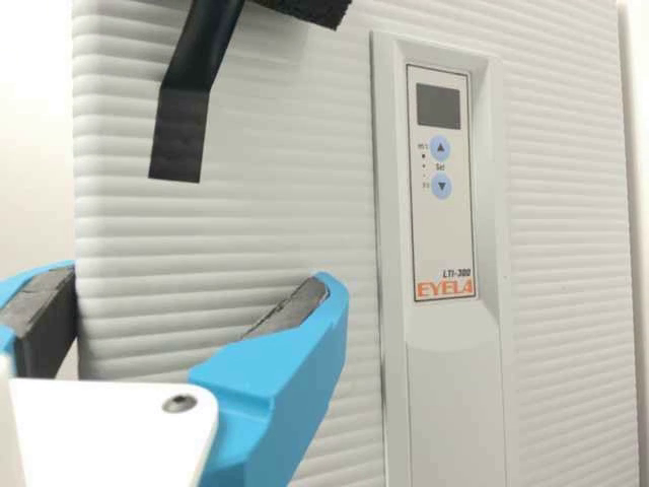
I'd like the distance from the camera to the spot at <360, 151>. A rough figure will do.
Somewhere near 5 inches.
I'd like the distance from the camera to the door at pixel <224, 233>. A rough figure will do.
Somewhere near 5 inches.
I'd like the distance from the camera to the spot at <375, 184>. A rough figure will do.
Somewhere near 5 inches.
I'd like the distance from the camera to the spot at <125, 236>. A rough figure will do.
Somewhere near 4 inches.
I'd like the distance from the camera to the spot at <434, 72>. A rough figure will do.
Somewhere near 6 inches.
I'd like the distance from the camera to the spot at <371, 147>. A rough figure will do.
Somewhere near 5 inches.
